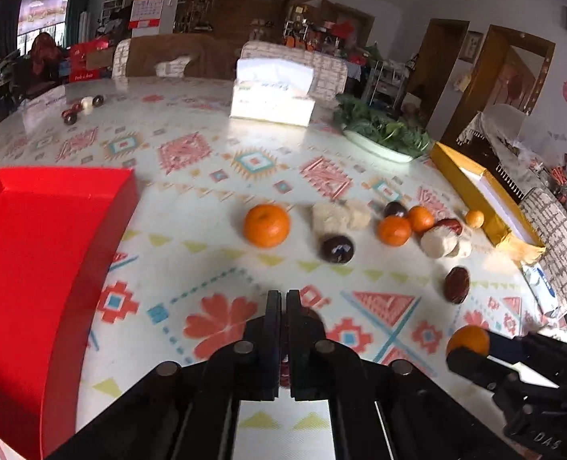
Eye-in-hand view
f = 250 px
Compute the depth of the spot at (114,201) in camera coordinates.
0.154 meters
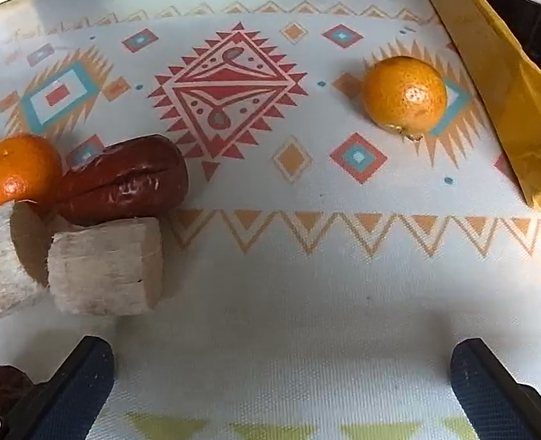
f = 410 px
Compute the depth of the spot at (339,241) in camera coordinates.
0.135 meters
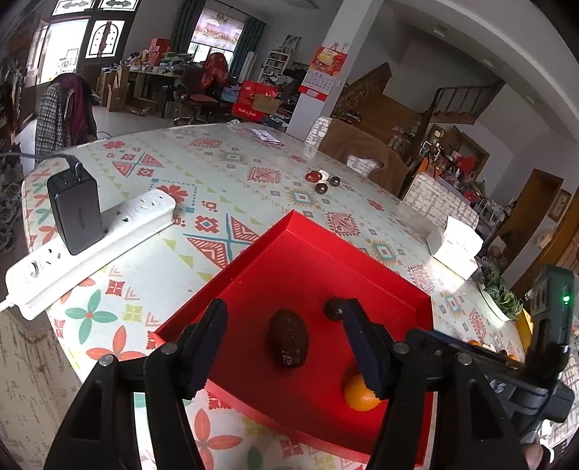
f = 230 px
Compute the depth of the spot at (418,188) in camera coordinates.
0.888 meters
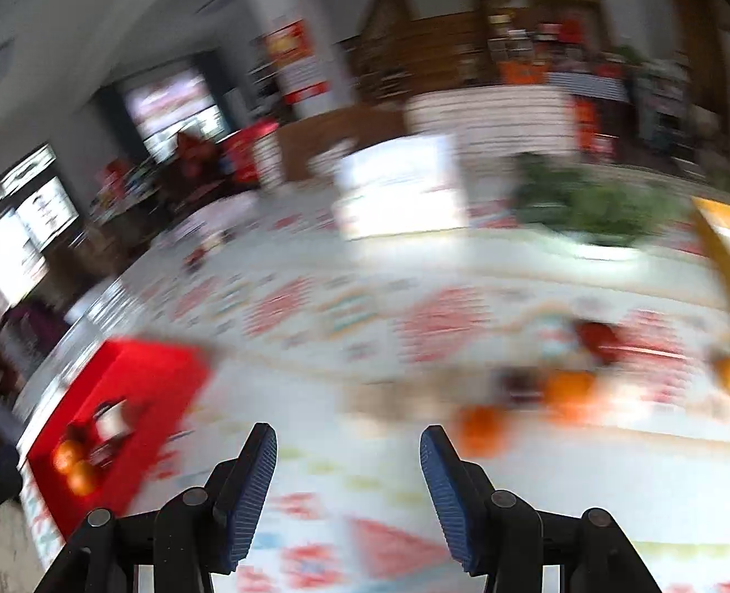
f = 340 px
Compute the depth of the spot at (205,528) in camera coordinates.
0.056 meters
